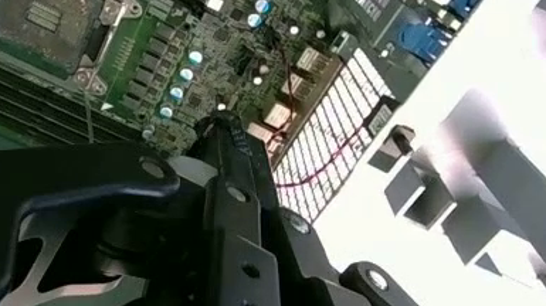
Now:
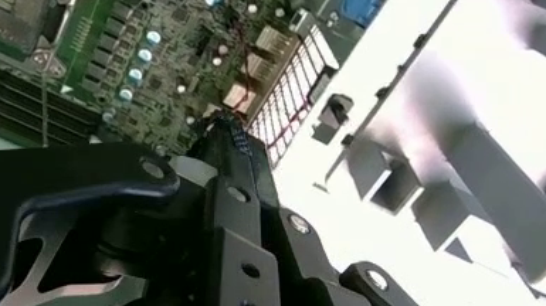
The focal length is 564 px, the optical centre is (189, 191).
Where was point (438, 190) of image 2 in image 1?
[469, 205]
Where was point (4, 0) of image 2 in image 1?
[49, 21]
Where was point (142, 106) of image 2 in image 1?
[181, 123]
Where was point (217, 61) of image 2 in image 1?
[258, 81]
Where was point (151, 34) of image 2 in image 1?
[193, 54]
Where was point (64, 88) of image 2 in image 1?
[105, 105]
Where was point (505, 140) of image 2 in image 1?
[535, 156]
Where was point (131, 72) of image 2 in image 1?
[171, 91]
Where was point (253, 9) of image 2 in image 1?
[294, 30]
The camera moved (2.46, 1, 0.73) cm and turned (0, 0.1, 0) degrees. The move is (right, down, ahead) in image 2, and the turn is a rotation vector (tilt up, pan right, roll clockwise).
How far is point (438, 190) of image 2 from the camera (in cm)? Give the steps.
Same point in image 1: (469, 205)
Lens distortion: small
Corrected for the turn = (469, 205) rotated by (0, -0.1, 0) degrees = (468, 205)
Parallax in x = 468 - 438 = 30 px
Pixels from centre = 468 - 189 = 279 px
Depth = (focal length × move right - pixels from centre × move ahead) / parallax = (564 × 2.46 - 279 × 0.73) / 30 = (1387.44 - 203.67) / 30 = 1183.77 / 30 = 39.5 cm
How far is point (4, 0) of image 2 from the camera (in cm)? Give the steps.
Same point in image 1: (49, 21)
Lens distortion: small
Corrected for the turn = (49, 21) rotated by (0, -0.1, 0) degrees = (48, 21)
Parallax in x = 48 - 4 = 44 px
Pixels from centre = 48 - 189 = -141 px
Depth = (focal length × move right - pixels from centre × move ahead) / parallax = (564 × 2.46 - (-141) × 0.73) / 44 = (1387.44 - (-102.93)) / 44 = 1490.37 / 44 = 33.9 cm
